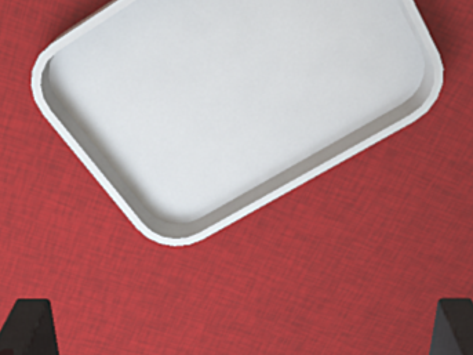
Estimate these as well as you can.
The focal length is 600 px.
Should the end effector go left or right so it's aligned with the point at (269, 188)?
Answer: right
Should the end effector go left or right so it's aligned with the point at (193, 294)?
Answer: left
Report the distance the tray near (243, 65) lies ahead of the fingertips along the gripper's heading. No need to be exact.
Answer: 21 cm
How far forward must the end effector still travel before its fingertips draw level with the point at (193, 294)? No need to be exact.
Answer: 21 cm
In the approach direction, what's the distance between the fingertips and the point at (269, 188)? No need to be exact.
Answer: 20 cm
